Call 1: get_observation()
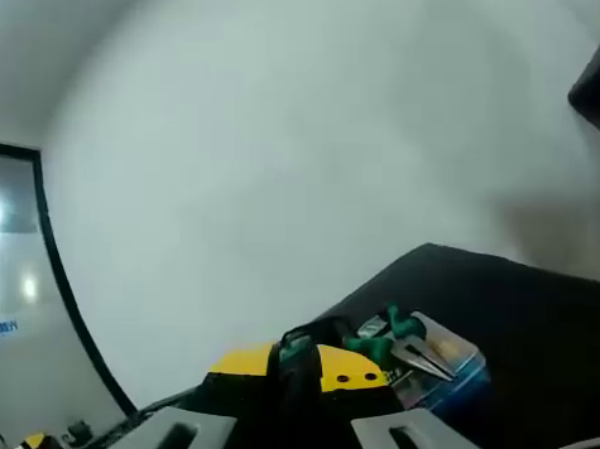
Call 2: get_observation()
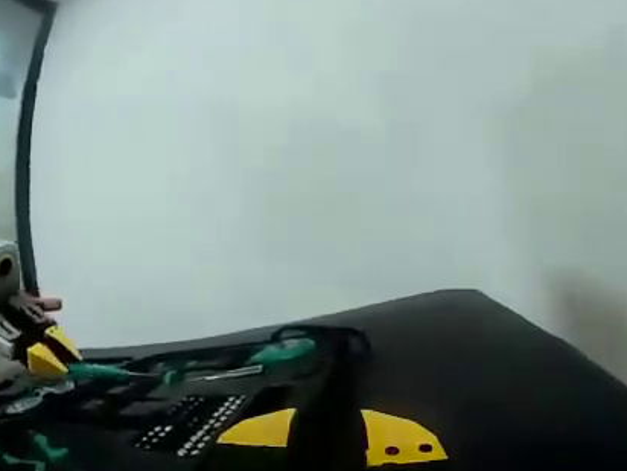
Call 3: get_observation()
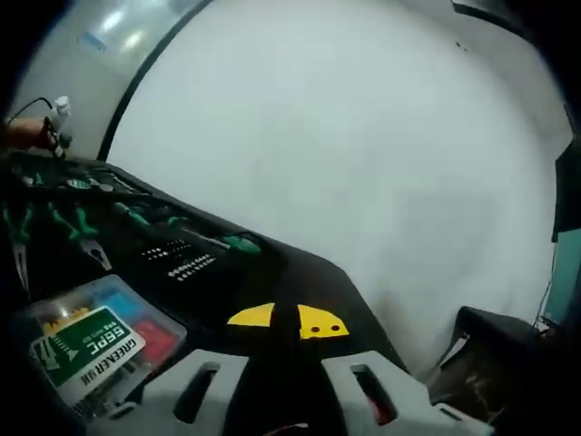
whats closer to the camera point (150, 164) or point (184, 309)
Point (184, 309).
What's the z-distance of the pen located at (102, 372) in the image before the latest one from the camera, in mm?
~303 mm.
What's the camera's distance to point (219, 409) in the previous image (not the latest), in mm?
~191 mm.
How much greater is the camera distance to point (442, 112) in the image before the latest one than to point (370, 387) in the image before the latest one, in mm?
~344 mm.
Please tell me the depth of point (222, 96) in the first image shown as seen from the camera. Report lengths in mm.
~652 mm.
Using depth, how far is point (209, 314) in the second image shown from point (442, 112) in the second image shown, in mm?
~608 mm.
